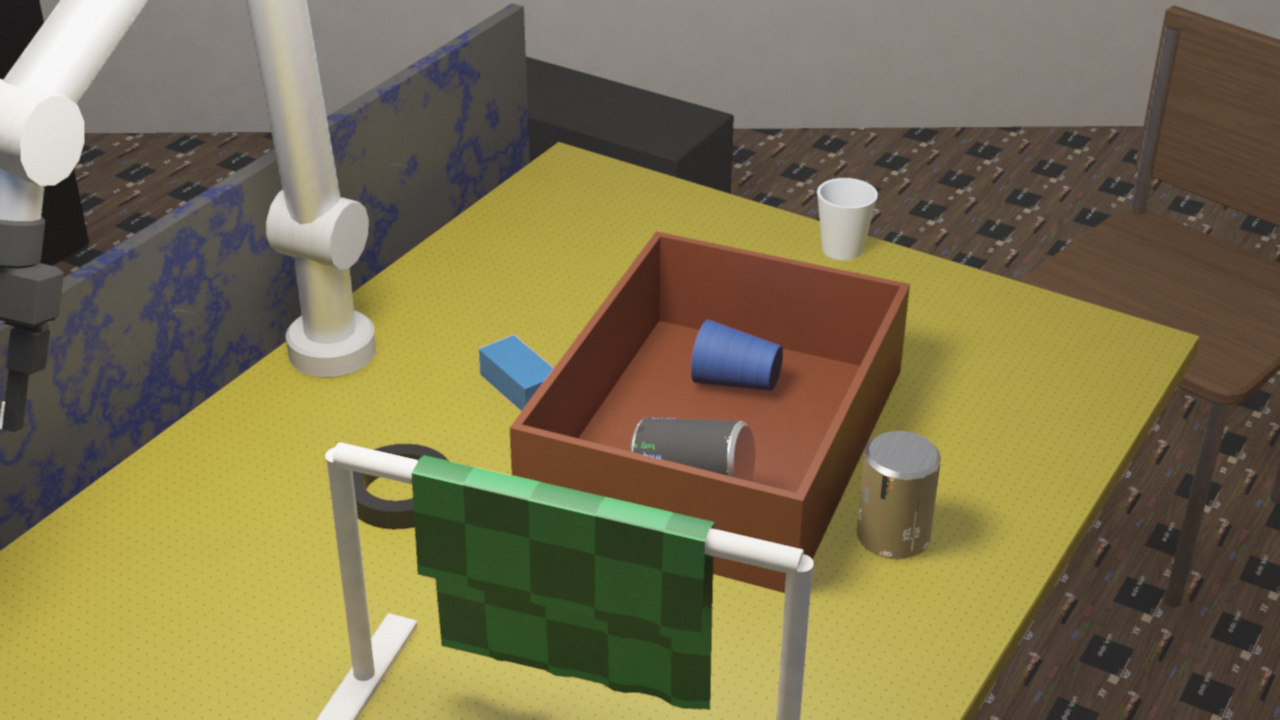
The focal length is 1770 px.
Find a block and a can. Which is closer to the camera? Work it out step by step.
Block: pixel (513, 369), depth ≈ 195.3 cm
Can: pixel (698, 444), depth ≈ 173.5 cm
Comparison: 173.5 < 195.3
Closer to the camera: can
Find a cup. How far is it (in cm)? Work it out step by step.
Position in the image: (845, 216)
Opposite edges: (820, 219), (870, 219)
Apparent size = 870 - 820 = 50 px
Actual size ≈ 6.1 cm
Depth = focal length * actual size / apparent size = 1770 * 6.1 / 50 = 215.9 cm
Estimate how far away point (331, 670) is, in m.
1.627
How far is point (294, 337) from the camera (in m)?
2.005
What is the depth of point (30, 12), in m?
3.615
